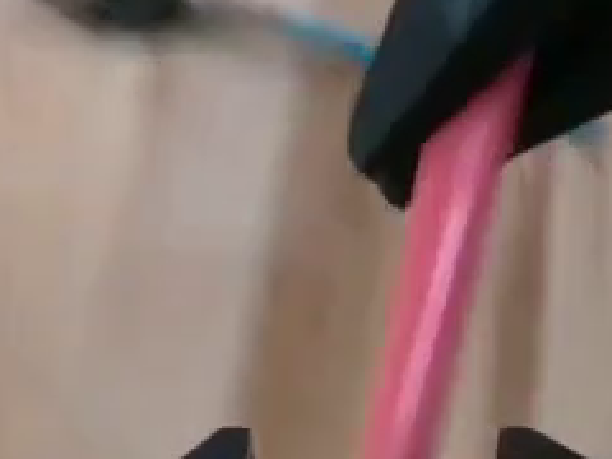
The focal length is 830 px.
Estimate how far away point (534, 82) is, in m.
0.145
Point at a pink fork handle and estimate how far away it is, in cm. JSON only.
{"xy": [470, 149], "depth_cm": 14.2}
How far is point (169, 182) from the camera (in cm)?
23.3
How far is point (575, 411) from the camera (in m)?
0.241
